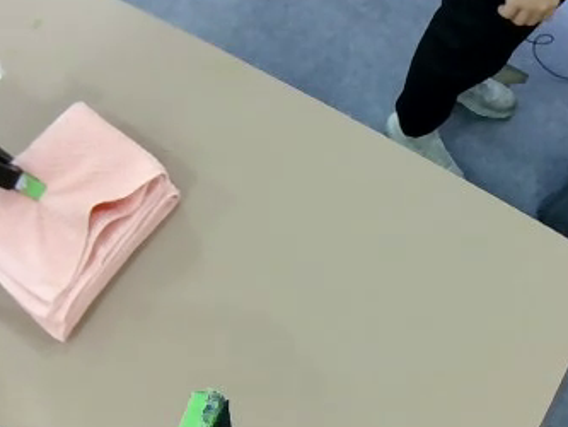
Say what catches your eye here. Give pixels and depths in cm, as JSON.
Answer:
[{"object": "towel", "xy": [72, 216], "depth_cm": 73.1}]

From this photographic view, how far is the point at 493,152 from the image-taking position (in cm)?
175.1

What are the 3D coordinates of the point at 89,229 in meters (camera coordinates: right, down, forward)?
(-0.237, 0.018, 0.727)

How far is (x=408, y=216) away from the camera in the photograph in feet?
2.510

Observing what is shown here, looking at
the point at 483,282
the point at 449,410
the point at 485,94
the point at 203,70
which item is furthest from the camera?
the point at 485,94

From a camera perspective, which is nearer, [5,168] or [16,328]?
[5,168]

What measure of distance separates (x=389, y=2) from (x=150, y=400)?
1.652m

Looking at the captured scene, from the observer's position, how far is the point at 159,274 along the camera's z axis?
0.766m

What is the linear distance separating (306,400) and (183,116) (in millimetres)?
415

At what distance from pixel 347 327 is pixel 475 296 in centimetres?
16.2

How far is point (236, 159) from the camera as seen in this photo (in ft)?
2.674

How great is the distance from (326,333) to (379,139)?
26.7 cm

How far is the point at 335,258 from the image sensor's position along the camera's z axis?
0.754 metres

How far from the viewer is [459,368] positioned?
27.22 inches

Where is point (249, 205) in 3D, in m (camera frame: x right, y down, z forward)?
(-0.044, -0.010, 0.788)

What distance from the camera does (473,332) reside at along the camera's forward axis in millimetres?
705

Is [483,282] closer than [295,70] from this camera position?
Yes

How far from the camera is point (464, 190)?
771 mm
